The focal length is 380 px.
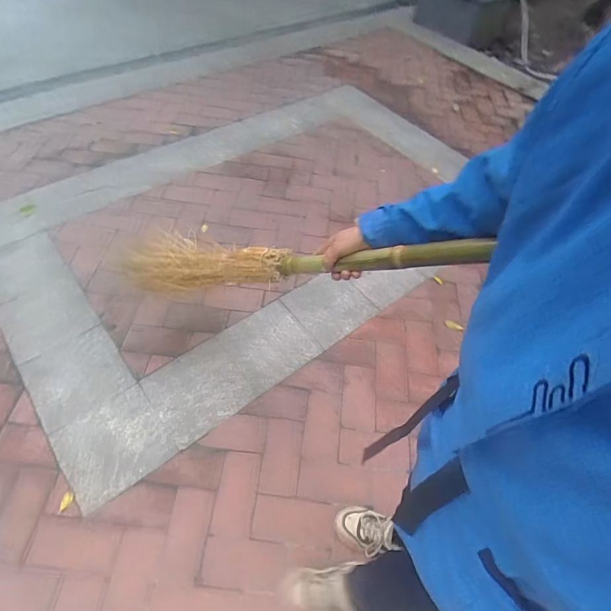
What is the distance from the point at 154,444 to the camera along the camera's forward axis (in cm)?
122.6

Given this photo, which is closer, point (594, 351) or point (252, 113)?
point (594, 351)

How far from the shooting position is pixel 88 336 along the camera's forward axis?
145.1 centimetres

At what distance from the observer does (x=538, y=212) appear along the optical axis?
284 millimetres

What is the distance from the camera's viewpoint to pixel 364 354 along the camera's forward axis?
1446 millimetres

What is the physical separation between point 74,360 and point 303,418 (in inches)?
33.28

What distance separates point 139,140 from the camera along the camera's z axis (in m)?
2.143

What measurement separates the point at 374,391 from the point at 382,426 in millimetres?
125

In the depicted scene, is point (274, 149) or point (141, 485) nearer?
point (141, 485)

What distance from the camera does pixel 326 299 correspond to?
1580mm

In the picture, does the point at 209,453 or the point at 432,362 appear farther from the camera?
the point at 432,362

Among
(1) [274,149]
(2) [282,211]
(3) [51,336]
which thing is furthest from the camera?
(1) [274,149]

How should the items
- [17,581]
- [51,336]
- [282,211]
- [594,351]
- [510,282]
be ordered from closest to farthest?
[594,351] → [510,282] → [17,581] → [51,336] → [282,211]

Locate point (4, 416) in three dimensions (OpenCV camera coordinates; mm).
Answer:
(-962, 357, 1229)

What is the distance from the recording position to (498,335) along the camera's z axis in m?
0.284

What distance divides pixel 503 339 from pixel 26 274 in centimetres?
188.0

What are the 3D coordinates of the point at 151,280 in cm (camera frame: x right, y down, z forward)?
(-45.7, -7.6, 114.1)

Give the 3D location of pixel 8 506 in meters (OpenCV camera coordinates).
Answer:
(-0.849, 0.575, 1.096)

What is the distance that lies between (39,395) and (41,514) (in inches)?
15.13

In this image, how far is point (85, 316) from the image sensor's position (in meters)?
1.512

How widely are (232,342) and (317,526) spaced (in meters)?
0.677

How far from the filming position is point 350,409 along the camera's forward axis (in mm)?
1318

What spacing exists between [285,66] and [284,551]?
8.866 feet
